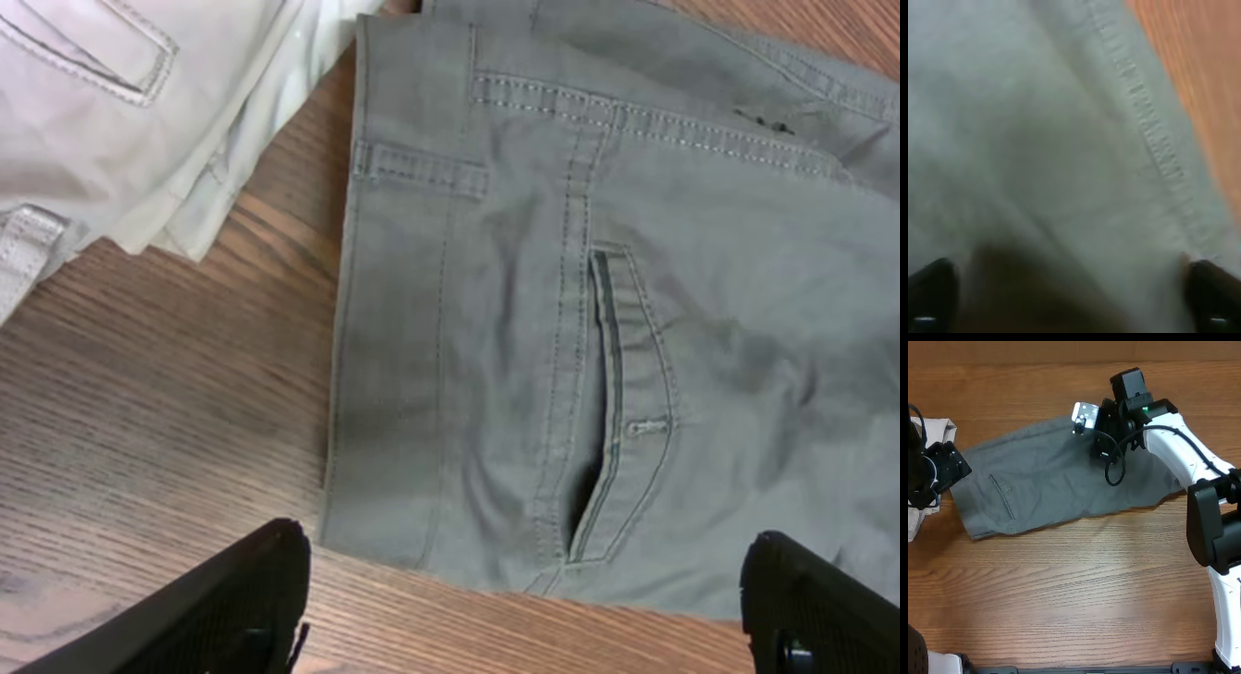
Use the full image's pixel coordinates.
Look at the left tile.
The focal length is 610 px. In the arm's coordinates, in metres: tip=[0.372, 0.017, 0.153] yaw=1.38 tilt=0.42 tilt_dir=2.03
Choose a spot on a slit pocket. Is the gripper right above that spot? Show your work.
Slit pocket: pixel (614, 403)
Spot straight below the gripper: (410, 372)
Error right in the picture ≈ 0.071 m
Error up in the picture ≈ -0.016 m
Picture right, in the arm's axes = (cos(yaw), sin(yaw)) = (cos(1.38), sin(1.38)) = (0.190, 0.982)
Picture up, in the arm's axes = (-sin(yaw), cos(yaw)) = (-0.982, 0.190)
Move = error right · picture right + error up · picture up = 0.071 · (0.190, 0.982) + (-0.016) · (-0.982, 0.190) = (0.029, 0.067) m
Target = tip + move = (0.372, 0.017) + (0.029, 0.067) = (0.401, 0.084) m
Length of the move = √(0.029² + 0.067²) = 0.073 m
Lined up (within 0.02 m)? 0.073 ≥ 0.02, so no
